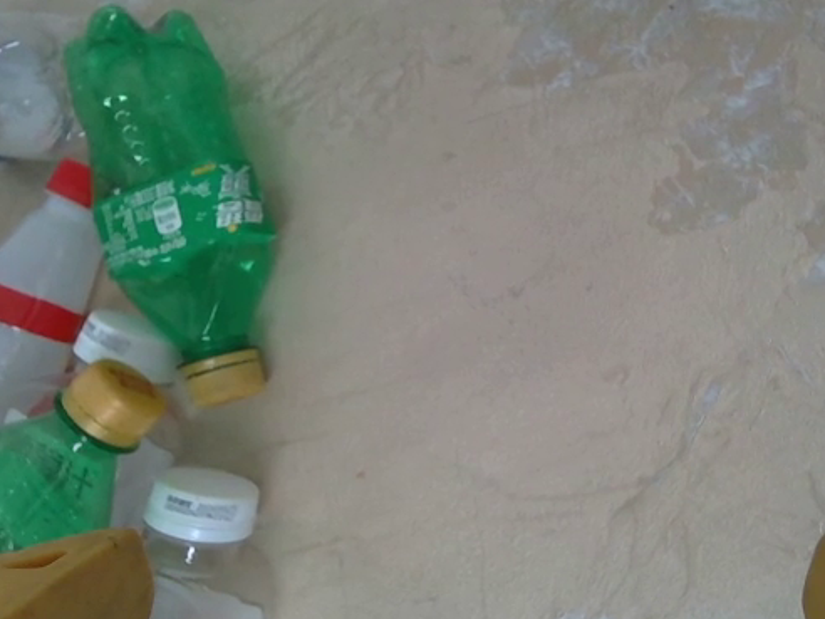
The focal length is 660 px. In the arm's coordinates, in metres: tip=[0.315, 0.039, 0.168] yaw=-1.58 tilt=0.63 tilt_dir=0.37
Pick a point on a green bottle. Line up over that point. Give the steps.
Green bottle: at (183, 223)
Where the gripper would land: (593, 462)
Gap right in the picture ~ -0.151 m
Gap up in the picture ~ 0.091 m
Picture right, in the arm's axes = (cos(yaw), sin(yaw)) = (cos(-1.58), sin(-1.58)) = (-0.009, -1.000)
Picture up, in the arm's axes = (-sin(yaw), cos(yaw)) = (1.000, -0.009)
Move = gap right * picture right + gap up * picture up = -0.151 * (-0.009, -1.000) + 0.091 * (1.000, -0.009) = (0.092, 0.150) m
New position = tip + move = (0.315, 0.039) + (0.092, 0.150) = (0.407, 0.189) m
Length of the move = sqrt(0.092**2 + 0.150**2) = 0.176 m
Lined up before moving (within 0.02 m)? 0.176 >= 0.02, so no
